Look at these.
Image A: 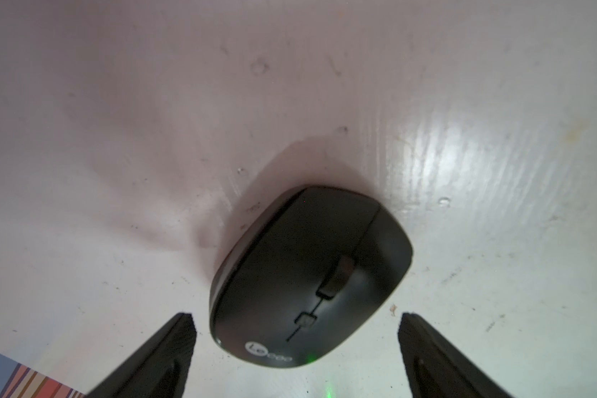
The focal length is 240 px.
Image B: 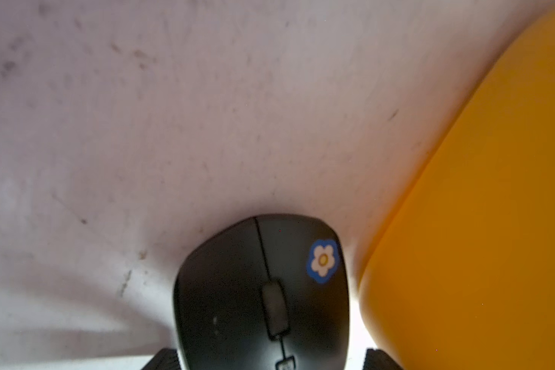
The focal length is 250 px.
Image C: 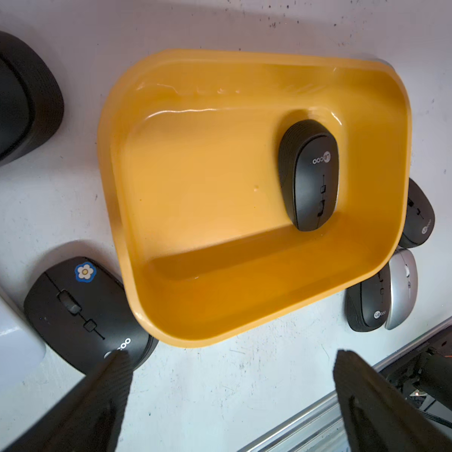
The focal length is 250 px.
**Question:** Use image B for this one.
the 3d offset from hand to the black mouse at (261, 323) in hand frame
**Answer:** Looks like 0.002 meters to the left, 0.030 meters up and 0.009 meters back.

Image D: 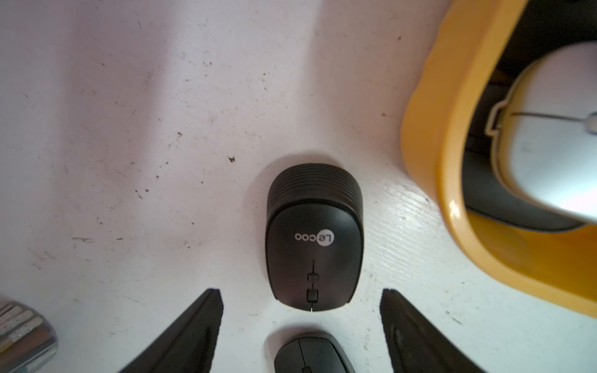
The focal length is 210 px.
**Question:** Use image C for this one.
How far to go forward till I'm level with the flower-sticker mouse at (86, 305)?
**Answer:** About 0.065 meters along the axis.

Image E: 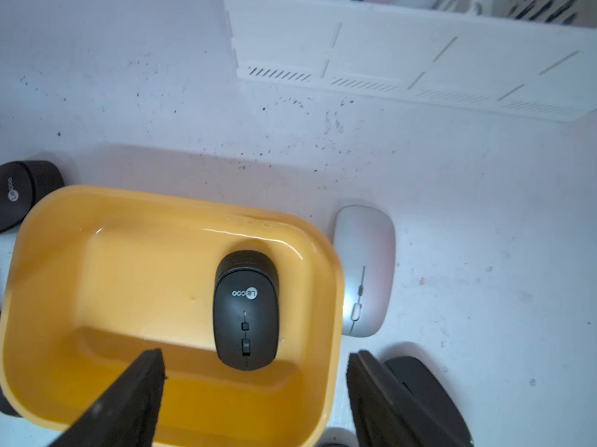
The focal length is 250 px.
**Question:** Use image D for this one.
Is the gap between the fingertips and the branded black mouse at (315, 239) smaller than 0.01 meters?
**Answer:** No.

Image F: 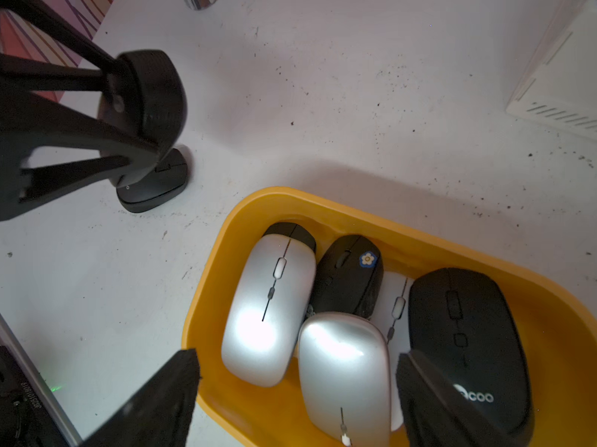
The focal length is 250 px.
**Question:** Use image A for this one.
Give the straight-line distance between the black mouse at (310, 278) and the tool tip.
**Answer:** I'd put it at 0.030 meters.

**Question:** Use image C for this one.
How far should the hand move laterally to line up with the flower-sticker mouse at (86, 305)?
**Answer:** Roughly 0.096 meters to the left for the flower-sticker mouse at (86, 305).

